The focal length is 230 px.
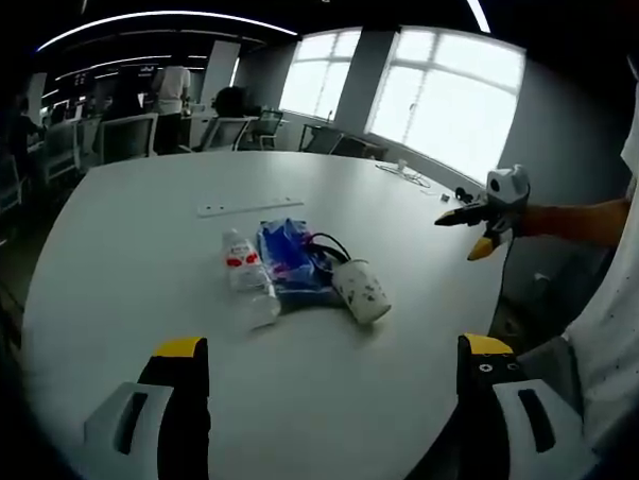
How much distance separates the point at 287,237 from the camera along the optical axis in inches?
15.31

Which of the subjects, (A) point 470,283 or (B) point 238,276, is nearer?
(B) point 238,276

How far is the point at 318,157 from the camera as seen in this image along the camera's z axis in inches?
49.70

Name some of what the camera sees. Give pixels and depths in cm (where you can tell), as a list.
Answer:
- long white strip (251,208): 53.9 cm
- paper cup (361,291): 30.3 cm
- white table (148,296): 25.0 cm
- coiled black cable (330,246)
- blue packet (289,259): 35.4 cm
- clear plastic bottle (246,273)

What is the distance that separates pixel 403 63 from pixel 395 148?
1.248 m

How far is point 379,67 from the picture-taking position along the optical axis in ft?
7.594

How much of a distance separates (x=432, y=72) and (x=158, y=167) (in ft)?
9.429

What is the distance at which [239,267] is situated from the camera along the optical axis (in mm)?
287

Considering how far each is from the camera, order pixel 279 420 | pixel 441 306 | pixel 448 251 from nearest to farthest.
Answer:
1. pixel 279 420
2. pixel 441 306
3. pixel 448 251

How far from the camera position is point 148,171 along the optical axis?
0.602 m

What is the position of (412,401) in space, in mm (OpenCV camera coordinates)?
(116, 208, 213)

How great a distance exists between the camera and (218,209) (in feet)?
1.635

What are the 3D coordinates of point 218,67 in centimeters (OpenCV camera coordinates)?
(-262.4, -430.6, 394.3)

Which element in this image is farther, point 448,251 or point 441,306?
point 448,251

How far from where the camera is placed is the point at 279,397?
0.199 metres

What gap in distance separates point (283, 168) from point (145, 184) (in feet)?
1.841

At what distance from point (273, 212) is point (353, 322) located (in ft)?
1.116

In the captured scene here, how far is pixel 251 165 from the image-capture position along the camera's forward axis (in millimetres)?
846
